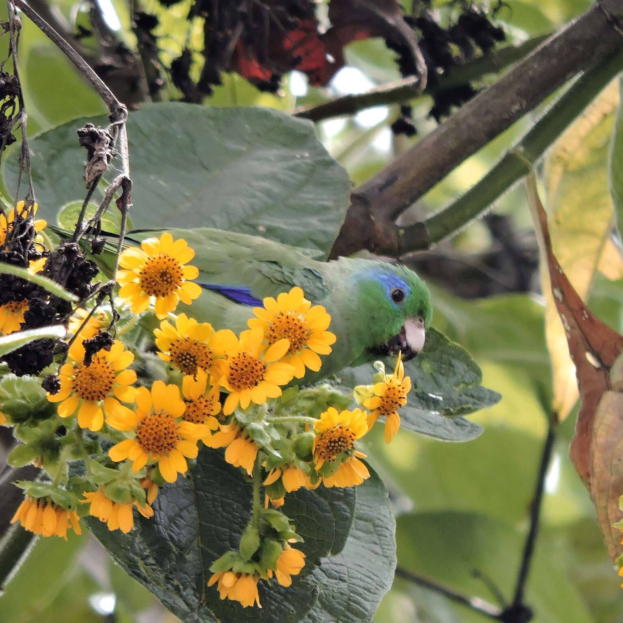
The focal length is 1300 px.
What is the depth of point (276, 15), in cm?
49.0
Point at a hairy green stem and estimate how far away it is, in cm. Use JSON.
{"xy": [520, 153], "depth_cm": 45.4}
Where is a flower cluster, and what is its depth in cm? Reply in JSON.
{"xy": [163, 400], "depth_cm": 33.8}
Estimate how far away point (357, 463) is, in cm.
35.2
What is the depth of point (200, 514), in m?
0.365
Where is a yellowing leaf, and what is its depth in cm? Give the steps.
Position in the image: (581, 224)
Edge pixels: (561, 419), (613, 82)
Apparent size = sqrt((613 - 561)**2 + (419 - 82)**2) = 341 px
Real size ~ 13.2 cm
Depth = focal length * real size / apparent size = 1300 * 13.2 / 341 = 50.3 cm
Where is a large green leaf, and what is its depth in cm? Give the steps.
Position in the image: (209, 174)
Edge pixels: (10, 156), (349, 186)
Apparent size = sqrt((349 - 10)**2 + (186 - 156)**2) = 340 px
Real size ~ 11.7 cm
Depth = focal length * real size / apparent size = 1300 * 11.7 / 340 = 44.7 cm
